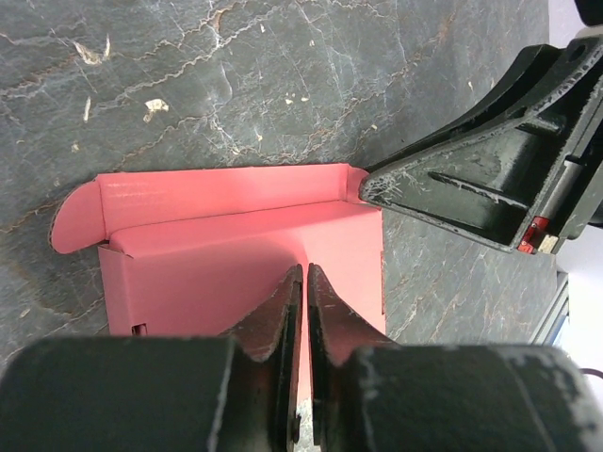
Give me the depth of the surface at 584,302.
approximately 0.582 m
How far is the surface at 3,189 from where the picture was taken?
approximately 0.107 m
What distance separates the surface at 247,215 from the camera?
approximately 0.157 m
